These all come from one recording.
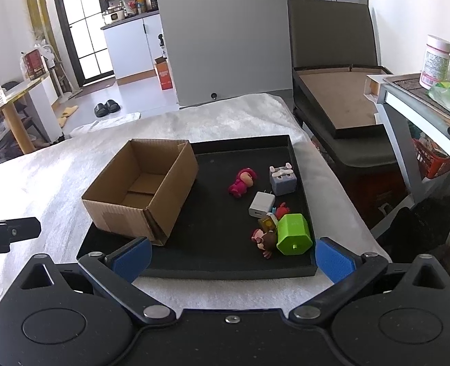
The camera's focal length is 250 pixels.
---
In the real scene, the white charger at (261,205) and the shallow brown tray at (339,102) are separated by forty-seven centimetres, point to point.
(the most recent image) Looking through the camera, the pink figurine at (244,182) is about forty-eight centimetres away.
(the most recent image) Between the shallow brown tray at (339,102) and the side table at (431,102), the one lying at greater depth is the shallow brown tray.
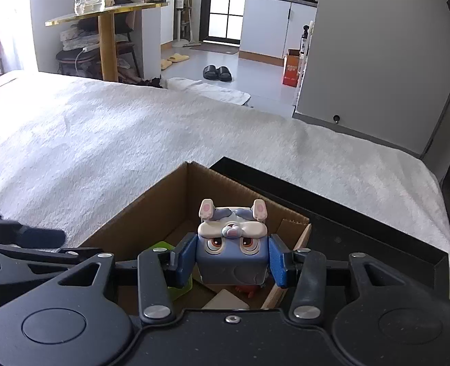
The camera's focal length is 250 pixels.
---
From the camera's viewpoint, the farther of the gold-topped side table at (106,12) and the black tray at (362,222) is the gold-topped side table.
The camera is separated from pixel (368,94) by one hundred twenty centimetres.
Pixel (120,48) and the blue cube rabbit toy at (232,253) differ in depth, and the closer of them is the blue cube rabbit toy at (232,253).
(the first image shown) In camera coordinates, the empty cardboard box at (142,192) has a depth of fifty-two centimetres.
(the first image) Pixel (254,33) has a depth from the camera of one hundred forty-four centimetres.
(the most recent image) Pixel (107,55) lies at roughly ninety centimetres from the camera.
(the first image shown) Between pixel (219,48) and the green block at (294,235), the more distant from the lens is pixel (219,48).
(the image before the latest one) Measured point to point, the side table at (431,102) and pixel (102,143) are eighty-three centimetres apart.
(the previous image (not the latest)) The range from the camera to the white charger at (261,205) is forty-four centimetres.
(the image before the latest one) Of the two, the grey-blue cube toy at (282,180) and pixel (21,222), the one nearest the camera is pixel (21,222).
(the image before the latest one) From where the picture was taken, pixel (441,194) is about fifty-seven centimetres away.
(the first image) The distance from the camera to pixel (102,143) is seventy-four centimetres.
